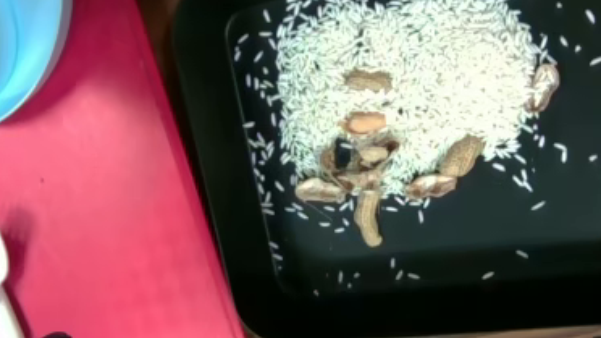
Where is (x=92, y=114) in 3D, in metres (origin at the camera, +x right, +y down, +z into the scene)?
(-0.126, -0.033, 0.326)

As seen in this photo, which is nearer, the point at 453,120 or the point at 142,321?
the point at 453,120

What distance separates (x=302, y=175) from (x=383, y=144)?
0.05m

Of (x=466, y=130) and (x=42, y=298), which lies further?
(x=42, y=298)

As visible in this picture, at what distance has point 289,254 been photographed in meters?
0.30

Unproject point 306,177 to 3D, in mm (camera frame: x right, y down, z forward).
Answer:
(4, 4, 291)

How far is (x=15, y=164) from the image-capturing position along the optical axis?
0.35 m

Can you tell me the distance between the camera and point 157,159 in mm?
319

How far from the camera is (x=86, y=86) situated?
1.061ft

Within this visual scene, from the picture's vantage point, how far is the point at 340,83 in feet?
0.89

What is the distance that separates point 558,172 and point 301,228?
0.456 feet

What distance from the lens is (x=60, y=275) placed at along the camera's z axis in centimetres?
35.9

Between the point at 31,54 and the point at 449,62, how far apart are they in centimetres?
24.7

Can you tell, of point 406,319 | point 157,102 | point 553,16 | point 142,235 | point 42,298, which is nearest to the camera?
point 553,16

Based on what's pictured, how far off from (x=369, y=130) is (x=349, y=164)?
0.069 ft

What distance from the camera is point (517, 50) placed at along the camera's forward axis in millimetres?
243

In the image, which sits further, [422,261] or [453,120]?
[422,261]

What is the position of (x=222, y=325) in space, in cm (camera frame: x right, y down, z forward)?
(-4.8, 9.8, 32.9)

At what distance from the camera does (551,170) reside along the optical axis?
25.3 cm

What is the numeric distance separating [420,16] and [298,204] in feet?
0.39

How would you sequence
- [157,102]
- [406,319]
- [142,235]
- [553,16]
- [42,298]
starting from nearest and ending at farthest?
1. [553,16]
2. [406,319]
3. [157,102]
4. [142,235]
5. [42,298]

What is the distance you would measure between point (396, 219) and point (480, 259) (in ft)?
0.16

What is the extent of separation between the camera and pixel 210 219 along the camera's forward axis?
30.6 cm
